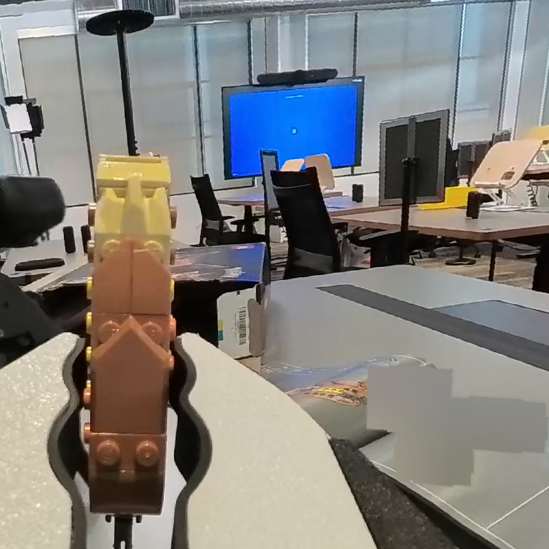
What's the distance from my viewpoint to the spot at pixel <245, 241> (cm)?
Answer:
approximately 494.7 centimetres
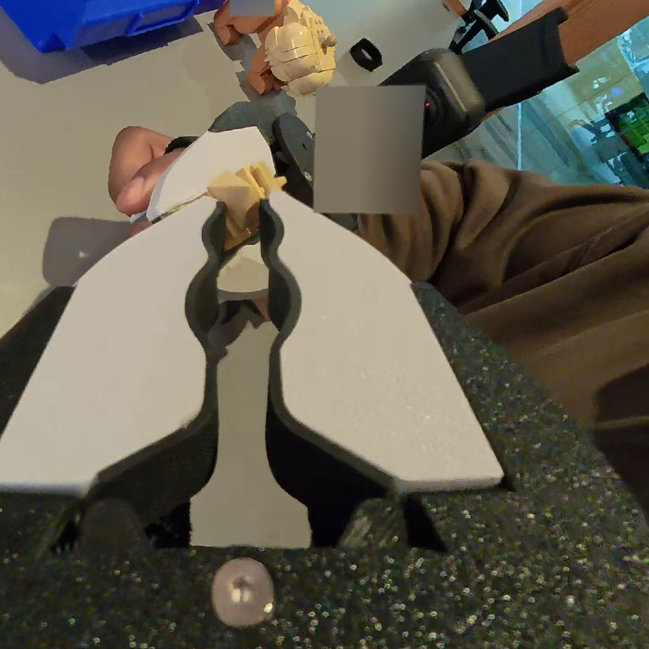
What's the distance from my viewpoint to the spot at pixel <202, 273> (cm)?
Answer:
approximately 9.6 centimetres
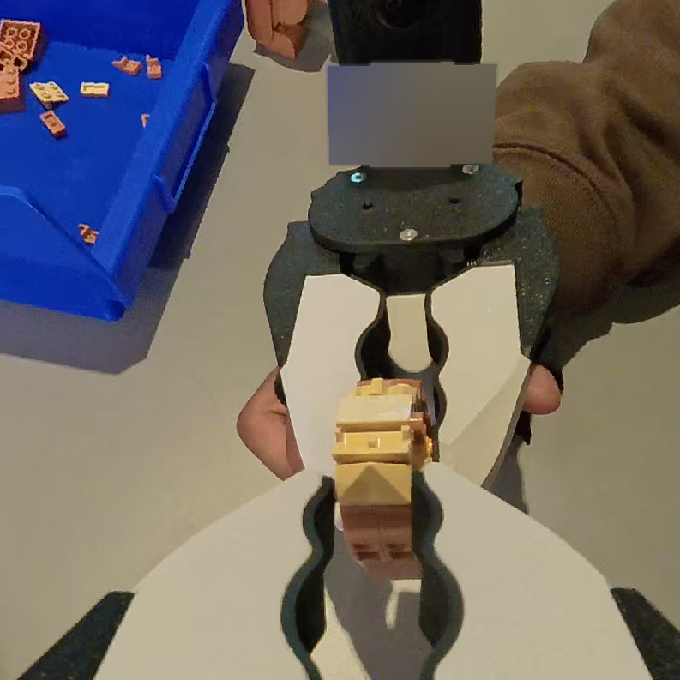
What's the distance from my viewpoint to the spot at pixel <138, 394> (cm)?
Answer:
approximately 36.1 centimetres
